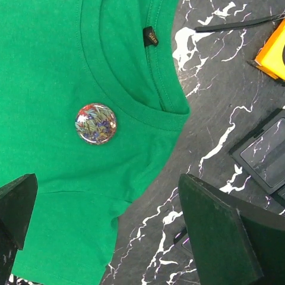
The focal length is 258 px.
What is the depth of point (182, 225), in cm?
31.1
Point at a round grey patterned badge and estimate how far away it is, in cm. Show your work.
Pixel: (95, 124)
Edges: (75, 124), (116, 124)
Apparent span = 116 − 75 = 41 px
Actual span ≈ 4.4 cm
Depth = focal length × actual span / apparent span = 258 × 4.4 / 41 = 27.7 cm
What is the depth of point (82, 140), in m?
0.28
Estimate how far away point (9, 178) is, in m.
0.29
